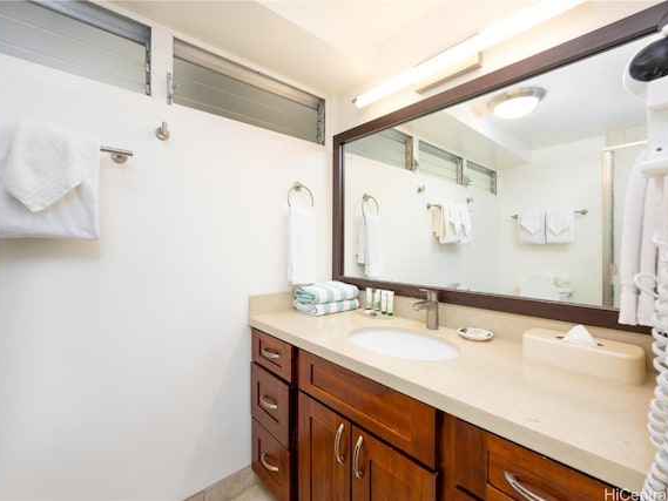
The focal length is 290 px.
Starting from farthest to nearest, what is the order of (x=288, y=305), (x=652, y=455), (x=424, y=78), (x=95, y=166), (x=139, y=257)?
(x=288, y=305), (x=424, y=78), (x=139, y=257), (x=95, y=166), (x=652, y=455)

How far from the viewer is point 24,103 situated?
0.93 meters

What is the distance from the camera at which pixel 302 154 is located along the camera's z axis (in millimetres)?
1687

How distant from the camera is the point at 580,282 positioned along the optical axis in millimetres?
1032

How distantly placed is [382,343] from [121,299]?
109 centimetres

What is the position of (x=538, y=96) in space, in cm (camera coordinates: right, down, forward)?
(77, -58, 113)

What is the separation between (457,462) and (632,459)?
328 millimetres

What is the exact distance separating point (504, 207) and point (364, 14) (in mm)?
1095

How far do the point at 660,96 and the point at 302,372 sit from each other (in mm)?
1166

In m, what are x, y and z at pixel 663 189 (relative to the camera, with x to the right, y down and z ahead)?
(0.53, -0.10, 0.49)

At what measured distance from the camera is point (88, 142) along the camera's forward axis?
96 centimetres

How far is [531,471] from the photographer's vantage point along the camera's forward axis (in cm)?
59

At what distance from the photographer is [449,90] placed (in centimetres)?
131

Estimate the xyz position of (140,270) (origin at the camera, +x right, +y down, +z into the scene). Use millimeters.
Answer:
(-782, 81, 1151)

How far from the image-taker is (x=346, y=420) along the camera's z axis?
3.16 feet

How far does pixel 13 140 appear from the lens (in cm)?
84

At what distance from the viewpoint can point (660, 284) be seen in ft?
1.45

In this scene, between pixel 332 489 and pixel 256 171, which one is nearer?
pixel 332 489

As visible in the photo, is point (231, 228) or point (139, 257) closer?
point (139, 257)

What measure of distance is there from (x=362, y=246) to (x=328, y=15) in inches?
45.7

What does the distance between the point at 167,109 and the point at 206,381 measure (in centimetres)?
120

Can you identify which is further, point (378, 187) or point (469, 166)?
point (378, 187)

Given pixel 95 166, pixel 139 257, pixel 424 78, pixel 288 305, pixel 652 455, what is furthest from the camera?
pixel 288 305
